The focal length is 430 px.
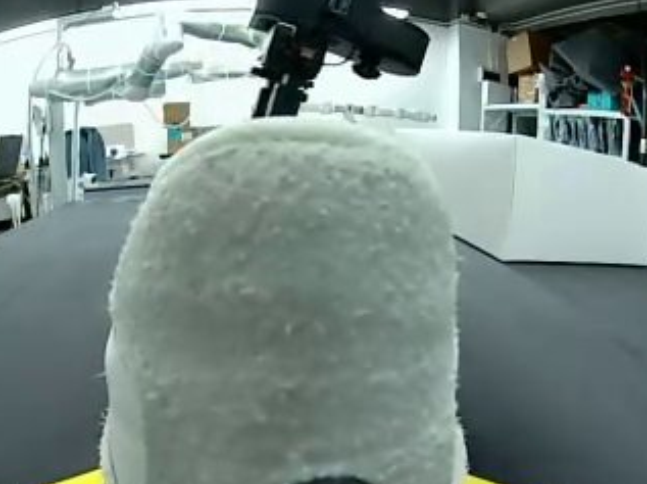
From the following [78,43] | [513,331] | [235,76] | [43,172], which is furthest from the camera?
[78,43]

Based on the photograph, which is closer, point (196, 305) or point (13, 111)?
point (196, 305)

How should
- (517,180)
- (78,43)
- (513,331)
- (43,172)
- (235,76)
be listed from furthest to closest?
(78,43) → (235,76) → (43,172) → (517,180) → (513,331)

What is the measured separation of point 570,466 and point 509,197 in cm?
34.4

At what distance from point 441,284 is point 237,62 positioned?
2.530m

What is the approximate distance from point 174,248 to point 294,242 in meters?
0.019

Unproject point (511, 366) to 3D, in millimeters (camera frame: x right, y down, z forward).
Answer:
(112, 69, 228)

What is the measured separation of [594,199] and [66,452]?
56.7cm

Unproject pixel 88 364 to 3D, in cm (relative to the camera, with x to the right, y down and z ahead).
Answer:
(-12.8, 6.4, 20.2)

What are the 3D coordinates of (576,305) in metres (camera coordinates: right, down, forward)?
(0.230, 0.047, 0.338)

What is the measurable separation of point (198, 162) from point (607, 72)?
3704 mm

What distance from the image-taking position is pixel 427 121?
4324 mm

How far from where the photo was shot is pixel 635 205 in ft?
1.572

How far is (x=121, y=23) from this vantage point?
158.81 inches

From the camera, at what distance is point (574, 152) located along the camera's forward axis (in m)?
0.434

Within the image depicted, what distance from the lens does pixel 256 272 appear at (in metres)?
0.064

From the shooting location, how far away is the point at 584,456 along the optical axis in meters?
0.148

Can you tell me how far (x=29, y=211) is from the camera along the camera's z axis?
1.953 m

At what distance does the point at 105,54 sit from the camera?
405.7 centimetres

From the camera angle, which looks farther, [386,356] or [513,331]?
[513,331]

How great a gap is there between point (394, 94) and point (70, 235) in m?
4.616

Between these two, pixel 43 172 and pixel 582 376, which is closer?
pixel 582 376

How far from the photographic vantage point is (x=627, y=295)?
0.380 metres
